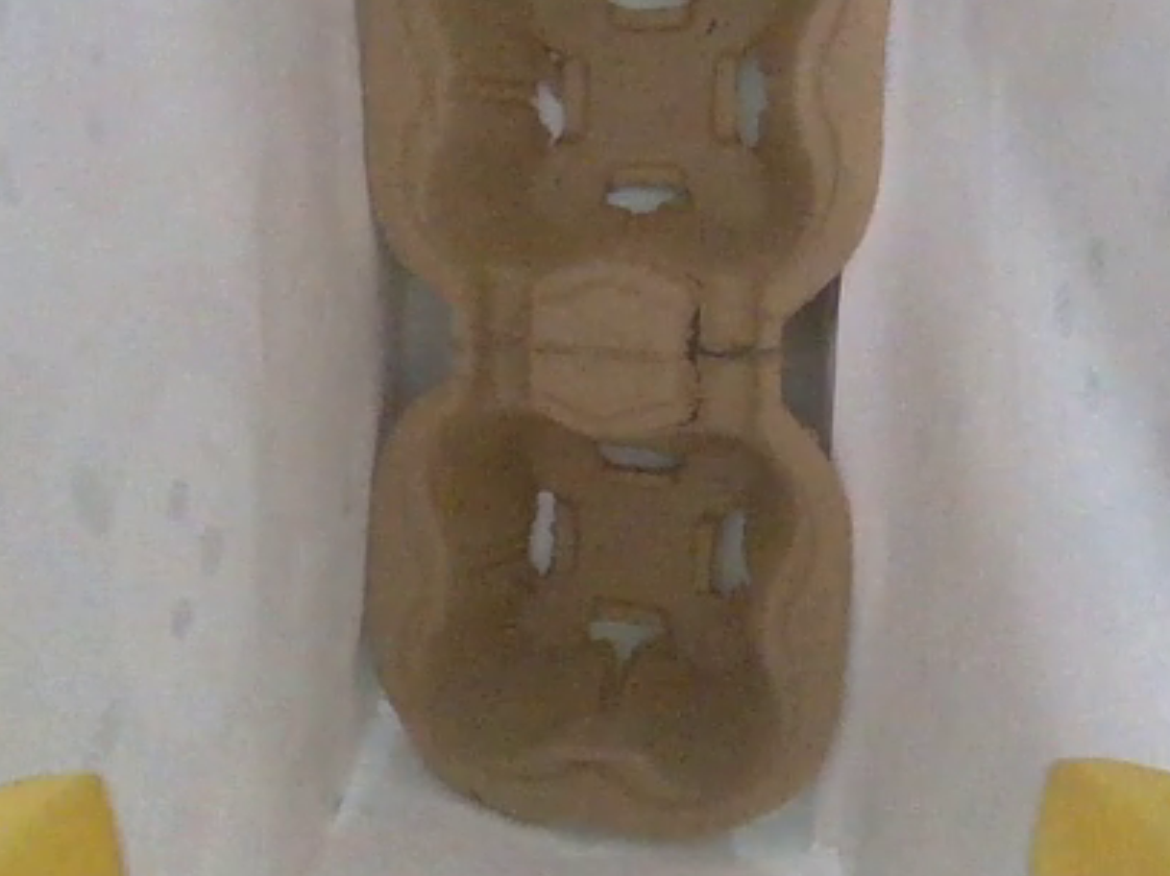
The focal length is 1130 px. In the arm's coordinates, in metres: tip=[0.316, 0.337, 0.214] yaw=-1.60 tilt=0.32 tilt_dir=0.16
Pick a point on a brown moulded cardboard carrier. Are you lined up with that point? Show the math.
Brown moulded cardboard carrier: pixel (577, 482)
Going straight down, the gripper lands at: (619, 436)
Gap right in the image ≈ -0.011 m
Gap up in the image ≈ -0.011 m
Image right, in the arm's axes = (cos(yaw), sin(yaw)) = (cos(-1.60), sin(-1.60)) = (-0.029, -1.000)
Image up, in the arm's axes = (-sin(yaw), cos(yaw)) = (1.000, -0.029)
Move = gap right × image right + gap up × image up = -0.011 × (-0.029, -1.000) + (-0.011) × (1.000, -0.029) = (-0.011, 0.011) m
New position = tip + move = (0.316, 0.337) + (-0.011, 0.011) = (0.305, 0.348) m
Distance to move = √((-0.011)² + 0.011²) = 0.016 m
Lined up (within 0.02 m)? 0.016 < 0.02, so yes
